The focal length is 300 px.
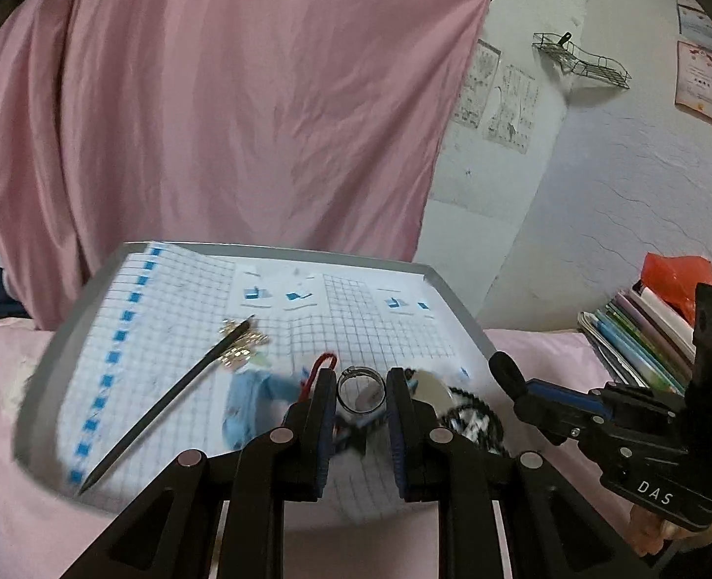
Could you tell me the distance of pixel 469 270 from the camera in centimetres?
105.6

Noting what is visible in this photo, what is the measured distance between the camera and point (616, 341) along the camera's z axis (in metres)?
0.327

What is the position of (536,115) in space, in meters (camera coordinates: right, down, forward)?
(0.587, -0.576, 0.739)

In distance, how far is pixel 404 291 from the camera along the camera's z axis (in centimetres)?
33.9

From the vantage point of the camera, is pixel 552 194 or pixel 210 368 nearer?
pixel 210 368

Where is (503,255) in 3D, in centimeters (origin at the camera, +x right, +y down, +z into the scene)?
(56.3, -13.4, 105.5)

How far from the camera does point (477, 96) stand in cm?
68.1

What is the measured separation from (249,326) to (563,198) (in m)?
1.045

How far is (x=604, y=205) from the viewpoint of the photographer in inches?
26.47

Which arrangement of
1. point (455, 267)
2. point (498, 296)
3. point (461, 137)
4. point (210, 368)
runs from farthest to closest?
point (498, 296) > point (455, 267) > point (461, 137) > point (210, 368)

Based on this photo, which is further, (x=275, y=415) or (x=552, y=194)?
(x=552, y=194)

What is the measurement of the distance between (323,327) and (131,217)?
63.6cm

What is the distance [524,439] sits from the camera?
0.202 m

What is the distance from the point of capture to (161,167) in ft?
1.789

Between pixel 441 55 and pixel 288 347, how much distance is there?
704 millimetres

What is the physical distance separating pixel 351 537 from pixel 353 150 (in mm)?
663

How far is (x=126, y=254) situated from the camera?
0.230 m
